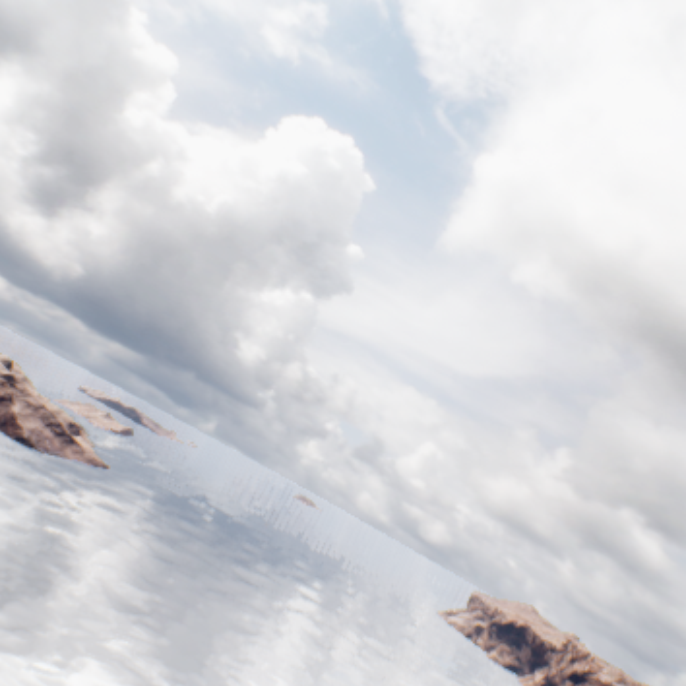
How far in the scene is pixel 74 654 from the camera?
6079cm

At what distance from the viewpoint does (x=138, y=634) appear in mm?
72143

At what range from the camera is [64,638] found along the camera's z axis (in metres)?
62.6

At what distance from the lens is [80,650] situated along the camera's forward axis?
62047 millimetres

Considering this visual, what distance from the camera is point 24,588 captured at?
68.4 m

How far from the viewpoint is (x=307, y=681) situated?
8587cm

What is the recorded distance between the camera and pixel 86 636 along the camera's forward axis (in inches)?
2573

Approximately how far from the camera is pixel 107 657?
6344cm
